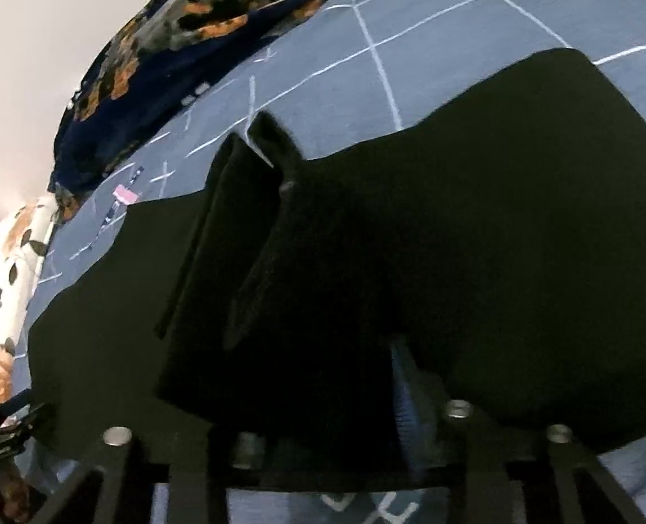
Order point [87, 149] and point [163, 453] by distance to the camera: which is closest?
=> Point [163, 453]
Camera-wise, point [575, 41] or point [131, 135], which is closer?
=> Point [575, 41]
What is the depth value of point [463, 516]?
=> Approx. 1.9 inches
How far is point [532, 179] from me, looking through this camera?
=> Approx. 4.2 inches
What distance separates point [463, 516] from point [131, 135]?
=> Approx. 22.3 inches
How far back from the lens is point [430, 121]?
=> Approx. 5.9 inches
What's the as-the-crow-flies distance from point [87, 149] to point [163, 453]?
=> Approx. 23.0 inches
